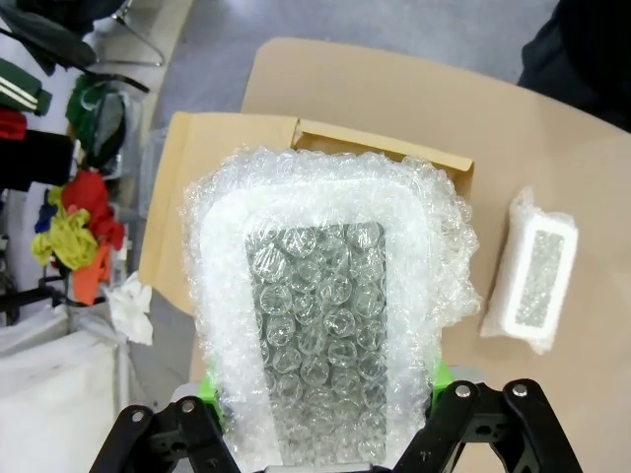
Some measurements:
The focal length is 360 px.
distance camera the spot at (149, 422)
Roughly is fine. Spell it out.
Nine centimetres.
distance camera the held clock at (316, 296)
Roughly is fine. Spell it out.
Ten centimetres.
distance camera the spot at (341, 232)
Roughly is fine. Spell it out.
Ten centimetres.
